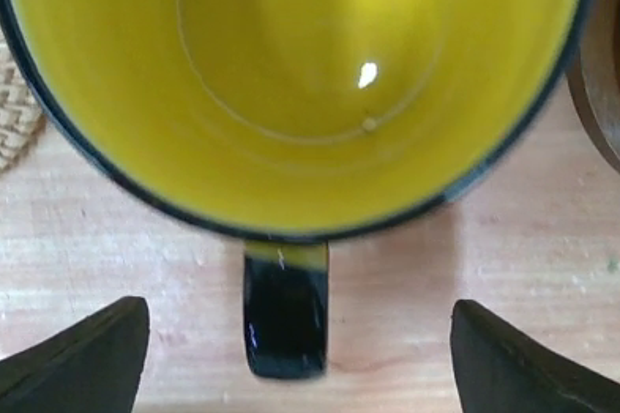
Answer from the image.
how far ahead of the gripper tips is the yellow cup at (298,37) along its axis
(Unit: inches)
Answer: 3 inches
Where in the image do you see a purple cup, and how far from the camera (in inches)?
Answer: not found
